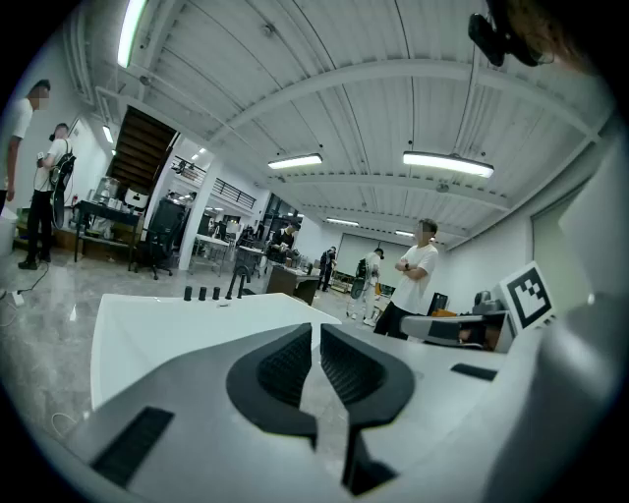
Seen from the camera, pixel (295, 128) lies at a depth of 2.0 metres.
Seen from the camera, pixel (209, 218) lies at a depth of 3.4 metres.
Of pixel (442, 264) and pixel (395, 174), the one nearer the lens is pixel (395, 174).
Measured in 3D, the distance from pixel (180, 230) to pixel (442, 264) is 8.2 metres.
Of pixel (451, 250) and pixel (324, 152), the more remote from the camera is pixel (451, 250).
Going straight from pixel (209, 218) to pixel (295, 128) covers 3.0 metres.
